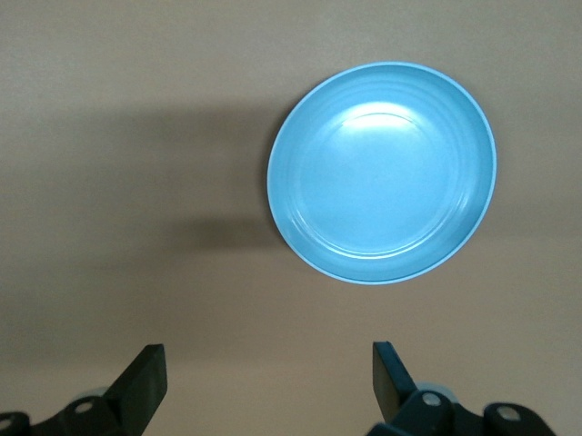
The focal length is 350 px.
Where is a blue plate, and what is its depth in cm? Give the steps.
Location: (382, 173)
Endpoints: (298, 255), (465, 89)
Size in pixels = sqrt((465 - 298)**2 + (255 - 89)**2) = 235 px
Actual size ~ 19.5 cm
Distance = focal length * actual size / size in pixels = 350 * 19.5 / 235 = 29.0 cm
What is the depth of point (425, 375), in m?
0.400
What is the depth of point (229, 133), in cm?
31.4
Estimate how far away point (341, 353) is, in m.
0.391
